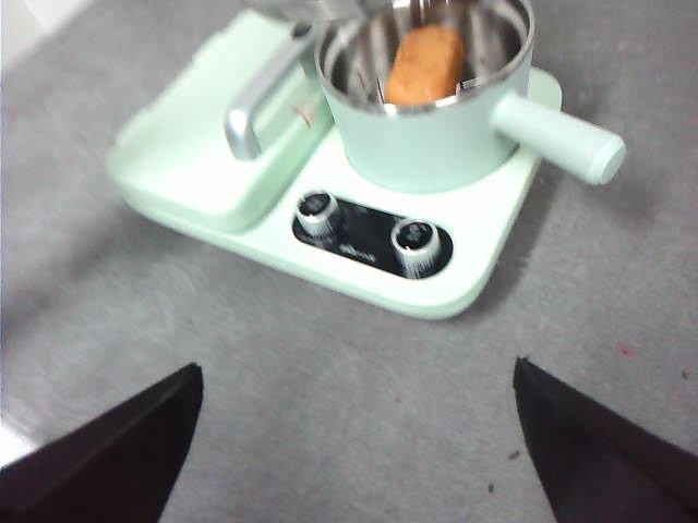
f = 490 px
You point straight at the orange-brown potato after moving 4.7 centimeters right and 7.4 centimeters up.
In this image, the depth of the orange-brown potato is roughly 35.0 centimeters.
